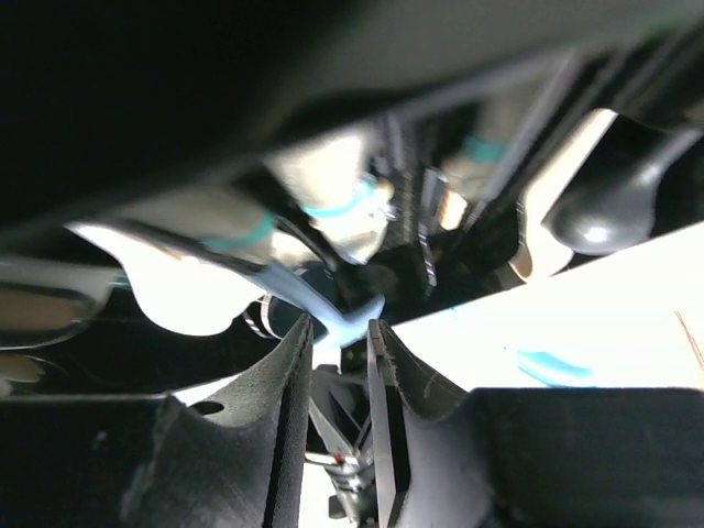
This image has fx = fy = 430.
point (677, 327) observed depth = 36.6 centimetres
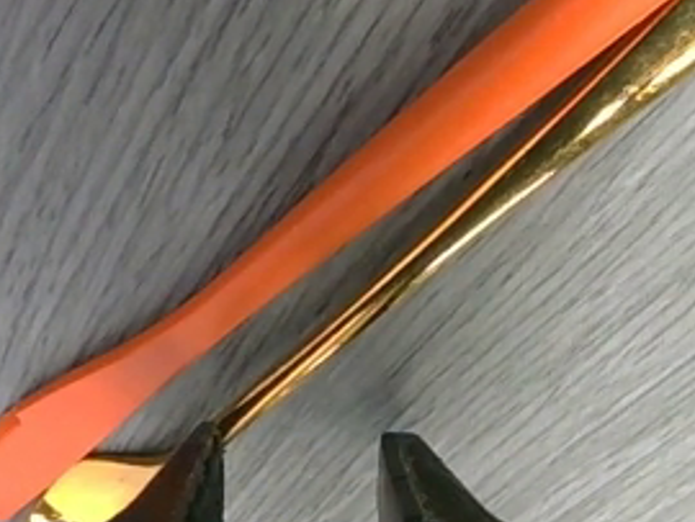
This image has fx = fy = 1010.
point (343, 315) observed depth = 13.3 centimetres
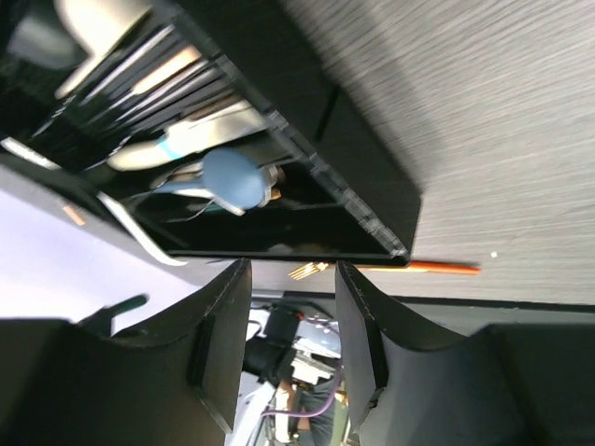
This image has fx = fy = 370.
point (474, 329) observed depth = 45.7 centimetres
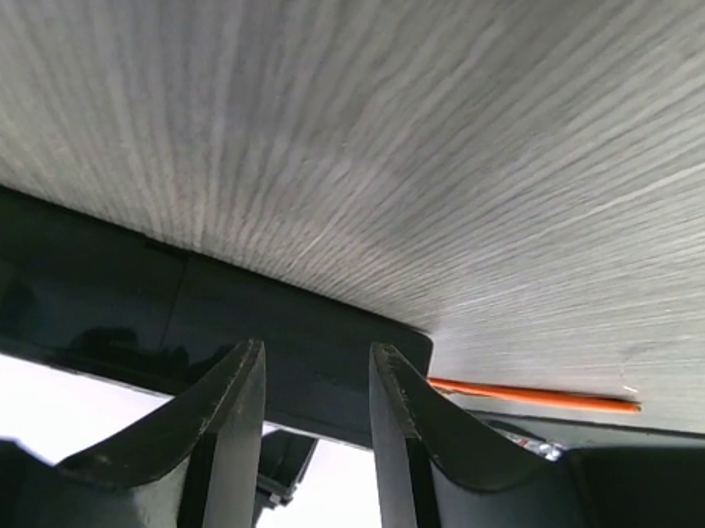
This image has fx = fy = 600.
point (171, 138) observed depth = 12.0 centimetres
